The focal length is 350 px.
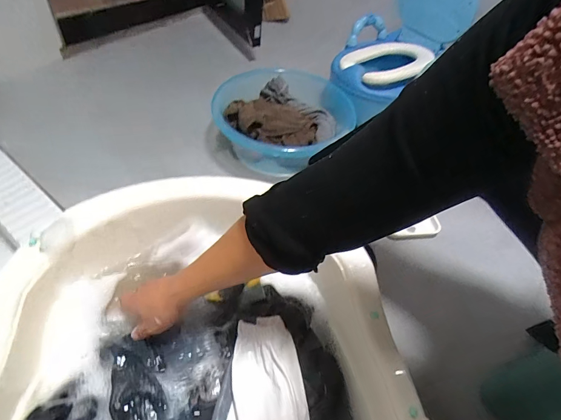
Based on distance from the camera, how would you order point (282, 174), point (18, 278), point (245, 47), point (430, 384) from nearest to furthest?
point (18, 278) → point (430, 384) → point (282, 174) → point (245, 47)

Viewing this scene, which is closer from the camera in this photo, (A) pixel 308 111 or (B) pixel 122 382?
(B) pixel 122 382

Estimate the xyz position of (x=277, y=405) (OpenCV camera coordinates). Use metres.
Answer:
(-0.004, 0.257, 0.464)

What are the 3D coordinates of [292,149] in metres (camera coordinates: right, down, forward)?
(0.027, -0.139, 0.808)

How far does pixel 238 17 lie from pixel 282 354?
1.10 metres

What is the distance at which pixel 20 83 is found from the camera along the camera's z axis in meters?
1.14

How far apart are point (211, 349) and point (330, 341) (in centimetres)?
18.5

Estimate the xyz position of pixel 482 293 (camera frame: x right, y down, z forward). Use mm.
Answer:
(427, 177, 747)

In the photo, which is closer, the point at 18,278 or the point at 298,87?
the point at 18,278

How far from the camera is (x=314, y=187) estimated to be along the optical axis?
33.0 cm

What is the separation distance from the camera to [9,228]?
768 mm

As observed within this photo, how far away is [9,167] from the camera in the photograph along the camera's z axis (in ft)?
2.89

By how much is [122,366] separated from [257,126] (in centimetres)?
62.2

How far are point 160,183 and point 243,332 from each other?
0.925 feet

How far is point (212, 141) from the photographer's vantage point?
1.08 metres

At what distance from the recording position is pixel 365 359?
1.544 feet

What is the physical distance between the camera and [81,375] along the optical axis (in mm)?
482

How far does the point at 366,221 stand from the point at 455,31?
3.063 ft

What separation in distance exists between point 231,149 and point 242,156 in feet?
0.13

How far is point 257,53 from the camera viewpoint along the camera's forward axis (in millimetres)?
1348

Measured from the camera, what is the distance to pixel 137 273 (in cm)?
59.9

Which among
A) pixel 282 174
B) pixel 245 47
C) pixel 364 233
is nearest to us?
pixel 364 233

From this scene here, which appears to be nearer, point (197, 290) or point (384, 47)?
point (197, 290)
